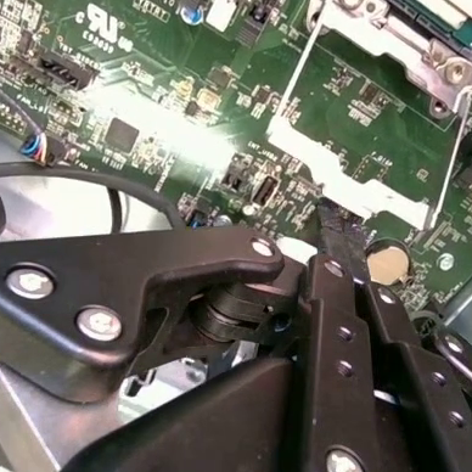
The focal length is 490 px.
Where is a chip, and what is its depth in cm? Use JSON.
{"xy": [121, 135], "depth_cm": 18.8}
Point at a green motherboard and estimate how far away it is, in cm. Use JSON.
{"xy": [164, 101], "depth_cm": 18.2}
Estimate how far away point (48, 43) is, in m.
0.171
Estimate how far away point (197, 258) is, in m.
0.098
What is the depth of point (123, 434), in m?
0.061
